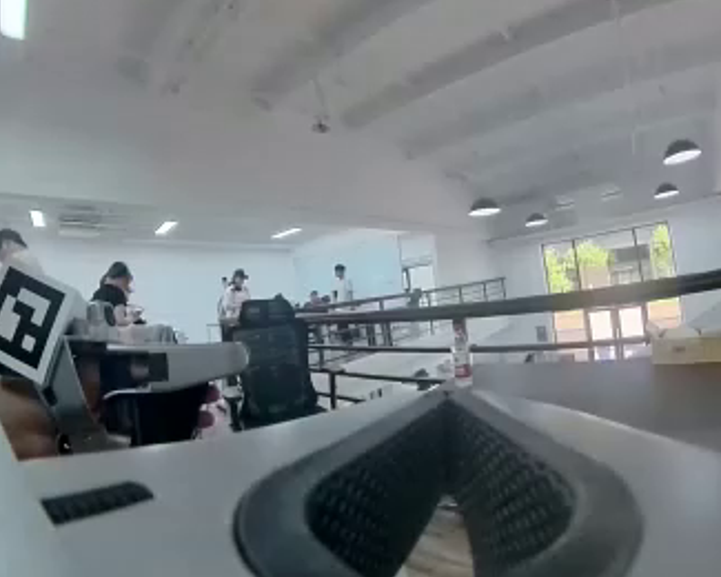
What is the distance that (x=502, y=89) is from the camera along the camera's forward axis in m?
3.877

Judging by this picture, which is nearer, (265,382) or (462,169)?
(265,382)

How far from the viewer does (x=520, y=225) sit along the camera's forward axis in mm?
5935

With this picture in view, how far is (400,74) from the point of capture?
12.217 feet

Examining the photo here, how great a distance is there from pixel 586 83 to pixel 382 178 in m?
3.618

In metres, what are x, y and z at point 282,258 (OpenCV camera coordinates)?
(-1.475, -0.542, 6.462)

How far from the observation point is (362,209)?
526.1 centimetres

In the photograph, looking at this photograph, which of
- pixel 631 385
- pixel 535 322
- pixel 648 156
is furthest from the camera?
pixel 535 322

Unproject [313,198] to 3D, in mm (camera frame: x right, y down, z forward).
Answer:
(-688, -1249, 4710)

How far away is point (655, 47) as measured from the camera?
239.7 cm

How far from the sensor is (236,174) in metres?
3.961

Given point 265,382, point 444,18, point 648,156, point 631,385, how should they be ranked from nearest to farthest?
point 631,385 → point 265,382 → point 444,18 → point 648,156

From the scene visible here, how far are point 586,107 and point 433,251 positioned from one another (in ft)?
11.907

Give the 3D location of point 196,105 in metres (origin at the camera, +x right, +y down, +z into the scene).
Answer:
(-2.009, -2.007, 3.513)

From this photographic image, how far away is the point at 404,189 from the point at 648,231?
4.688 metres

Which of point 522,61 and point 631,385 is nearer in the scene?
point 631,385

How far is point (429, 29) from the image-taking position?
2.876 meters

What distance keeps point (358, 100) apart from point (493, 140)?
2.537m

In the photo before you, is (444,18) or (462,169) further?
(462,169)

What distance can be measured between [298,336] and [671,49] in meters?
5.352

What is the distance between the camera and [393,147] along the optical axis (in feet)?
18.638

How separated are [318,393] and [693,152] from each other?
16.255ft

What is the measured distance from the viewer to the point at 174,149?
3.429 metres
